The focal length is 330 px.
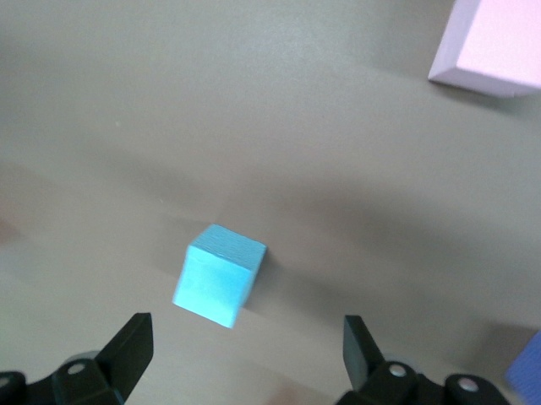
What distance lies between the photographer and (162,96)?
1.026ft

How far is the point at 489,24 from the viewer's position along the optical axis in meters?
0.198

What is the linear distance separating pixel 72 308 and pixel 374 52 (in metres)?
0.441

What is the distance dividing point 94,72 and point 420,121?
31.0 cm

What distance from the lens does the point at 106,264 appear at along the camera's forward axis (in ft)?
1.234

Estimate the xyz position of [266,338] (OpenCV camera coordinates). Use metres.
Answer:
(-0.007, 0.149, 0.360)

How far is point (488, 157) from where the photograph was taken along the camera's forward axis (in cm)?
27.3

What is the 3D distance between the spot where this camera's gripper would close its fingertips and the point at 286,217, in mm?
166

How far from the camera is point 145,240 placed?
1.173 ft

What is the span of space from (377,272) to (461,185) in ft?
0.357

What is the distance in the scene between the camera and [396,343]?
0.332 metres

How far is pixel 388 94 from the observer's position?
0.276m

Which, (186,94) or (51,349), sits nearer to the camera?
(186,94)

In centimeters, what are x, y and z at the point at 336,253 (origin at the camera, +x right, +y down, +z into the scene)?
(6.3, 4.9, 32.0)

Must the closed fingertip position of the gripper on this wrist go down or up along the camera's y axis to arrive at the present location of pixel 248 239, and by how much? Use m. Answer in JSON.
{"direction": "up", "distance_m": 0.024}

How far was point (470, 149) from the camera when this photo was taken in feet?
0.898

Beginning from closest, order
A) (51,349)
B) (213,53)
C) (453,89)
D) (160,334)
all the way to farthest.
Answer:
1. (453,89)
2. (213,53)
3. (160,334)
4. (51,349)

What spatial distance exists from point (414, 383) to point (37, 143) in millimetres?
409

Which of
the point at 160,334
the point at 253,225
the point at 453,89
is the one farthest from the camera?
the point at 160,334

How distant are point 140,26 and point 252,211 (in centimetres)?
20.1

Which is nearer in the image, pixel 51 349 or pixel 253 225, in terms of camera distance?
pixel 253 225

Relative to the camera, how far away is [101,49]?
312 millimetres

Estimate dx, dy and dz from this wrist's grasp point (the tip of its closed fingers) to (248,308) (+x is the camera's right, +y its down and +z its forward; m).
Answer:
(-0.015, 0.054, 0.192)

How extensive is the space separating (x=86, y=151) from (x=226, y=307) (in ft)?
0.724

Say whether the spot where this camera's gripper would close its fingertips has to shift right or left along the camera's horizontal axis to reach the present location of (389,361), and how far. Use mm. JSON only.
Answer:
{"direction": "right", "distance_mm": 50}

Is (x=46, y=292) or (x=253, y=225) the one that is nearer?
(x=253, y=225)

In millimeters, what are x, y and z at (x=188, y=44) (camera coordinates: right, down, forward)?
(-77, -146, 296)
